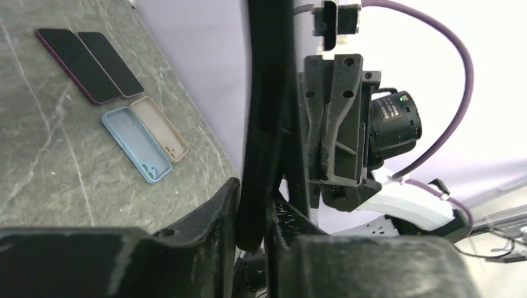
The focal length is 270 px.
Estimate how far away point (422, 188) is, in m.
0.417
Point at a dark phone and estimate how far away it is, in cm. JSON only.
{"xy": [66, 49], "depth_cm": 46.2}
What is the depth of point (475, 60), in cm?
64.7
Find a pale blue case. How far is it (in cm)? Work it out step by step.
Pixel: (123, 124)
Opposite edges: (112, 110), (163, 176)
Size in the image = √((163 - 112)² + (176 - 110)²) = 83 px
True size ≈ 15.4 cm
Distance = focal length × true size / size in the image = 270 × 15.4 / 83 = 50.1 cm
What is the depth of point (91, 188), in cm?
40.1
